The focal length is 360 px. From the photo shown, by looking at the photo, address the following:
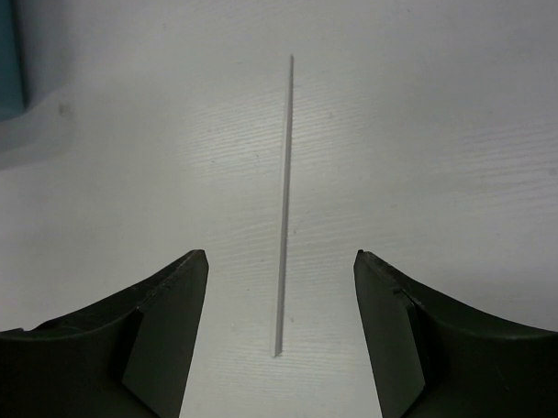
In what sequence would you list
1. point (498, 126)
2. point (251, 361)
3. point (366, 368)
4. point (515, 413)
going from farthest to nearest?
point (251, 361), point (366, 368), point (498, 126), point (515, 413)

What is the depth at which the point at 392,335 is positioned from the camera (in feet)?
0.324

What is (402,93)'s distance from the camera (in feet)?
0.791

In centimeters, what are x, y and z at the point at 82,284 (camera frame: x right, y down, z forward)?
(-19.9, 7.6, 36.2)

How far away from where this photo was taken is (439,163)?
235 mm

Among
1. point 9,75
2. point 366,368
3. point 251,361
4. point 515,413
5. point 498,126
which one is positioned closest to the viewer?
point 515,413

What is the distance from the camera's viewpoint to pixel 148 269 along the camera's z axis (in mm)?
329

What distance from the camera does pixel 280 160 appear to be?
0.907 feet

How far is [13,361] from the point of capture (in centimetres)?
4.7

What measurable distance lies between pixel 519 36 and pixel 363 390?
25.4 cm

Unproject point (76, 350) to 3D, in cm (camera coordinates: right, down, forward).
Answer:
(-3.3, 2.3, 5.8)

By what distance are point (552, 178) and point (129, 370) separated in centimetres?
24.3

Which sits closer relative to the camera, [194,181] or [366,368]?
[366,368]

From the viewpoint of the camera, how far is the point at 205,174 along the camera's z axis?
302 mm

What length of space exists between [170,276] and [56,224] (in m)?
0.329

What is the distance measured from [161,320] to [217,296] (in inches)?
8.34

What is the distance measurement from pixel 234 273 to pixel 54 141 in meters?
0.240

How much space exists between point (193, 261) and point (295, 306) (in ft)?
0.540

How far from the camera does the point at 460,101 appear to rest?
22.9 centimetres

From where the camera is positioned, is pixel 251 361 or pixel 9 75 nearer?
pixel 251 361

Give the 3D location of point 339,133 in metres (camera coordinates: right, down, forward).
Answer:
(0.043, -0.054, 0.258)

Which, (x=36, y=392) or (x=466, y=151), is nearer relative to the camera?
(x=36, y=392)

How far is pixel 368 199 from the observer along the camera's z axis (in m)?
0.253
